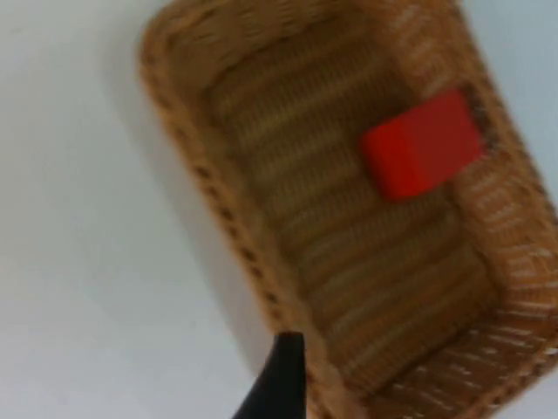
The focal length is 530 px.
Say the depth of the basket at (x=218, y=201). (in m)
around 0.301 m
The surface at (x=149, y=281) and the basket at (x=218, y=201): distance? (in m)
around 0.079 m
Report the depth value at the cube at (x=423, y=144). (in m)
around 0.320 m
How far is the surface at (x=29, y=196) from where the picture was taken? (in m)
around 0.327 m
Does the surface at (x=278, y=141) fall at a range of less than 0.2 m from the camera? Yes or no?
no
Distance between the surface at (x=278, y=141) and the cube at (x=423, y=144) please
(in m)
around 0.094 m
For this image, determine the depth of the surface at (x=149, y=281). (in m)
around 0.339 m
